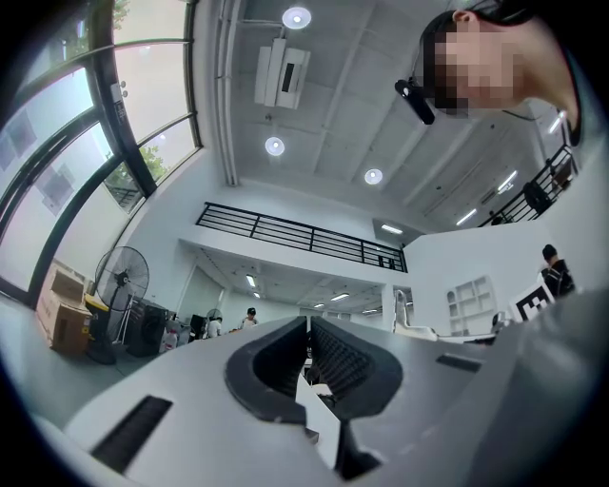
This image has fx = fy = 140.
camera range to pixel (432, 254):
295 centimetres.
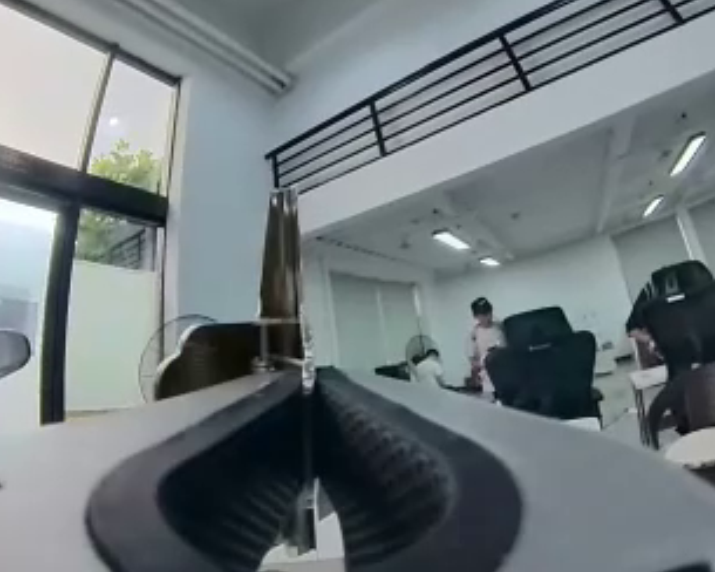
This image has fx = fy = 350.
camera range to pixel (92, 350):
250 centimetres.
